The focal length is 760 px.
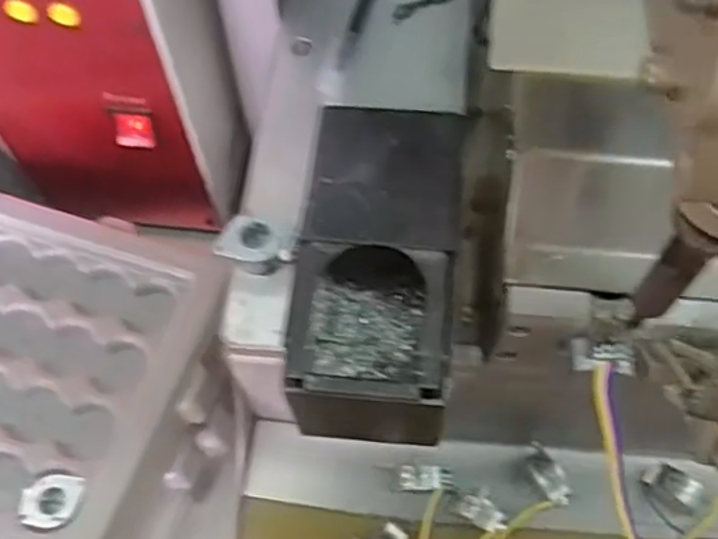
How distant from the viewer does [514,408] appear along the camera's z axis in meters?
0.403

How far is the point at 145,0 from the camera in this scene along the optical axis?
33.7 cm

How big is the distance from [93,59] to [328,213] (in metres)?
0.182

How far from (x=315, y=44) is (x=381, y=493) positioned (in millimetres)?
229

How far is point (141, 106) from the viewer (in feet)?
1.318

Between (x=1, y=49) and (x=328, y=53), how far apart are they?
6.26 inches

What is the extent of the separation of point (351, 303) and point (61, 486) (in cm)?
17.8

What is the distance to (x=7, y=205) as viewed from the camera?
436 mm

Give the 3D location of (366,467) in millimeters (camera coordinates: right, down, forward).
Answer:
(4, 100, 381)

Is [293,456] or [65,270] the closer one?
[293,456]

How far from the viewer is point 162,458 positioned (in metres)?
0.390

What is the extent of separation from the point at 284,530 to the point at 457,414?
0.107 metres

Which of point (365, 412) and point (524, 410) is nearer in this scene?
point (365, 412)

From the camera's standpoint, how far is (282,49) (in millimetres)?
384

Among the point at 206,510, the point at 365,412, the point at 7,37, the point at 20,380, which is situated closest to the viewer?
the point at 365,412

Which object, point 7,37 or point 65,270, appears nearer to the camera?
point 7,37

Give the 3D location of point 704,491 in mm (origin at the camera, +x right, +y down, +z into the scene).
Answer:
(173, 111, 374)

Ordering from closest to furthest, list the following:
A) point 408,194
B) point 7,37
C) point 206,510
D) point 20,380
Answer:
point 408,194, point 7,37, point 20,380, point 206,510

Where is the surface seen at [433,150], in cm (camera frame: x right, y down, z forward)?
(2.7, -4.3, 27.5)

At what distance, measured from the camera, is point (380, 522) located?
37.5cm

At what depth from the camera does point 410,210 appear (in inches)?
10.41

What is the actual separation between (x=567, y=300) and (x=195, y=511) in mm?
306

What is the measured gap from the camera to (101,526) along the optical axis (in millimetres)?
354
